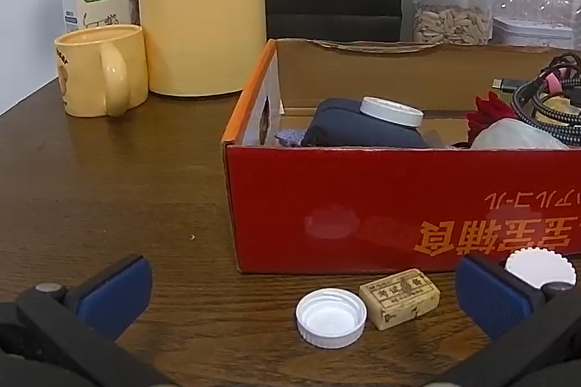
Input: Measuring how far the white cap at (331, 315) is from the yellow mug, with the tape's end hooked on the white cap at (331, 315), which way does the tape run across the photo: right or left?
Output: left
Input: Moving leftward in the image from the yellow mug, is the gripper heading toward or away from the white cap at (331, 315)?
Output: away from
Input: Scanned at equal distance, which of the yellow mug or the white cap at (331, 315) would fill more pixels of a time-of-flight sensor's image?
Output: the yellow mug
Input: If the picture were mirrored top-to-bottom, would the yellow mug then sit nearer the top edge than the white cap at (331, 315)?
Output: no
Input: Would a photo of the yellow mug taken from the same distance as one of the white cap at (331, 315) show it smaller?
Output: no
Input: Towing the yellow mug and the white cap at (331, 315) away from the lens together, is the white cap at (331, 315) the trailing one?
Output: yes
